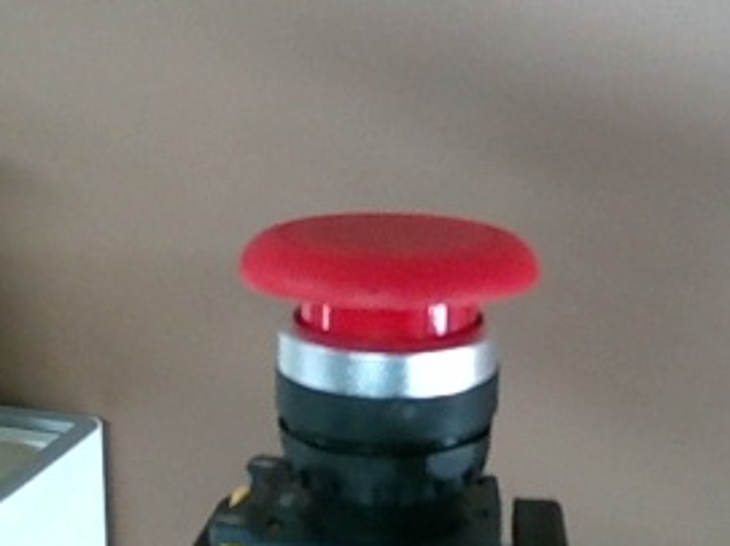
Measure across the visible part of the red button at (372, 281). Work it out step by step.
Physical size ~ 4.1 cm
Opposite edges: (246, 281), (534, 281)
Size in pixels = 534 - 246 = 288 px
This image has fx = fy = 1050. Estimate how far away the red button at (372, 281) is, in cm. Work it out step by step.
Distance from the camera = focal length * physical size / size in pixels = 1050 * 4.1 / 288 = 14.9 cm
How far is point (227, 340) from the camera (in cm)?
47.1
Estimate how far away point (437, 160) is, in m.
0.433
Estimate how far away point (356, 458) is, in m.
0.136
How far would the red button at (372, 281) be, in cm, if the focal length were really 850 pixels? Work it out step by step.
Distance from the camera = focal length * physical size / size in pixels = 850 * 4.1 / 288 = 12.1 cm
